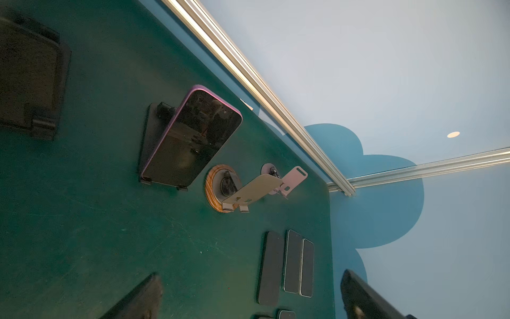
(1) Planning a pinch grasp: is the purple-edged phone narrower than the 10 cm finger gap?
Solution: Yes.
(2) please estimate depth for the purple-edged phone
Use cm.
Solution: 20.5 cm.
